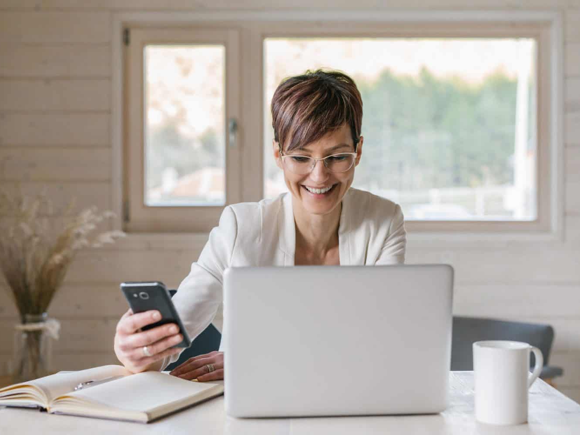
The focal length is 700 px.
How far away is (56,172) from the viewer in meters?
3.04

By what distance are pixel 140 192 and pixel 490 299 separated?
63.1 inches

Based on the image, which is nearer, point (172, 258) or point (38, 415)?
point (38, 415)

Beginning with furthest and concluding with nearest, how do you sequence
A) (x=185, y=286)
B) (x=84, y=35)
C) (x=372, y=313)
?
(x=84, y=35) → (x=185, y=286) → (x=372, y=313)

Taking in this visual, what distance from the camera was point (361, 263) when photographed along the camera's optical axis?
166 centimetres

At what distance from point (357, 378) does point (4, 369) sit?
82.8 inches

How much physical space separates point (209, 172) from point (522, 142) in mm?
1411

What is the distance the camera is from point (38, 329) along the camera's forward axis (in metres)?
2.58

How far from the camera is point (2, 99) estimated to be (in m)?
3.02

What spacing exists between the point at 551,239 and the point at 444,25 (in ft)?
3.40

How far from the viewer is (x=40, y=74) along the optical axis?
9.92 feet

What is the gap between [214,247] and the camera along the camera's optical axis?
161 centimetres

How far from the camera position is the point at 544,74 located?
310 centimetres

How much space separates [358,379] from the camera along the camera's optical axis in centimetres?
103

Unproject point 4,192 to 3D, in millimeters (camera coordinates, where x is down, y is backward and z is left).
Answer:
(-103, -2844, 1172)

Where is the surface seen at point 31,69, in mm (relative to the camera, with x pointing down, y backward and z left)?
(-643, -3022, 1127)

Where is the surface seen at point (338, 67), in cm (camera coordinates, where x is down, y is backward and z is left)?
(-67, -314, -22)

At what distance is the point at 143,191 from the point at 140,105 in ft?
1.26

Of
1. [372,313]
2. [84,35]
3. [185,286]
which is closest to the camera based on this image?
[372,313]

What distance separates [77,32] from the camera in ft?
9.89

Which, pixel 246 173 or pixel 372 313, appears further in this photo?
pixel 246 173

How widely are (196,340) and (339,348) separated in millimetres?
842

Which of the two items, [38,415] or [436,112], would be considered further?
[436,112]
